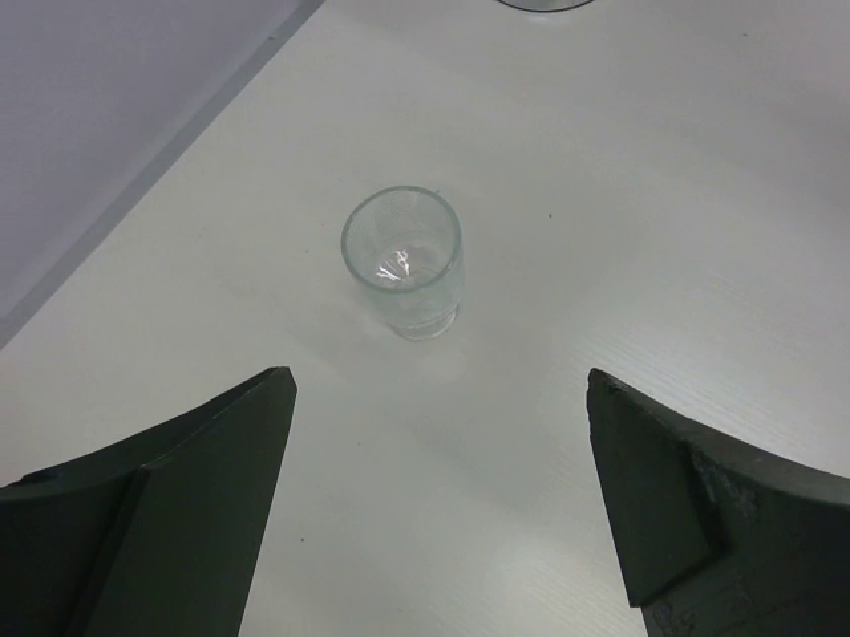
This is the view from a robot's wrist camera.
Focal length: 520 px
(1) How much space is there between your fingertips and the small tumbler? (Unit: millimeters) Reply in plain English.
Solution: Approximately 213mm.
